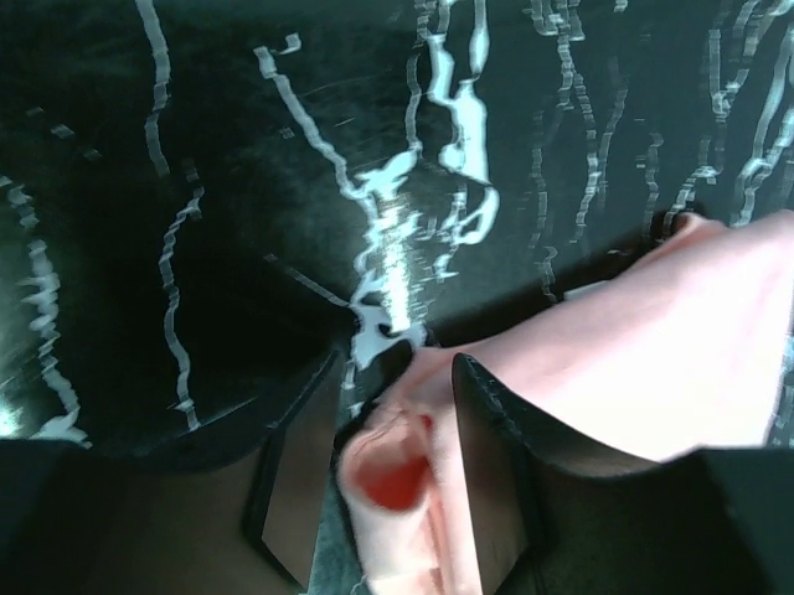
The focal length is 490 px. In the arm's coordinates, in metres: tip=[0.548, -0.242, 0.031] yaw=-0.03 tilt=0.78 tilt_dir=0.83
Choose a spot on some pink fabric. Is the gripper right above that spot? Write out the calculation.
Pink fabric: pixel (660, 362)
Spot straight below the gripper: (373, 351)
Gap right in the picture: about 0.120 m
Gap up in the picture: about -0.020 m
Picture right, in the arm's axes = (cos(yaw), sin(yaw)) = (cos(-0.03), sin(-0.03)) = (1.000, -0.030)
Picture up, in the arm's axes = (-sin(yaw), cos(yaw)) = (0.030, 1.000)
Move = gap right * picture right + gap up * picture up = 0.120 * (1.000, -0.030) + (-0.020) * (0.030, 1.000) = (0.119, -0.024) m
Target = tip + move = (0.548, -0.242) + (0.119, -0.024) = (0.667, -0.266) m
Distance to move = sqrt(0.119^2 + (-0.024)^2) = 0.121 m
Lined up (within 0.02 m)? 0.121 >= 0.02, so no
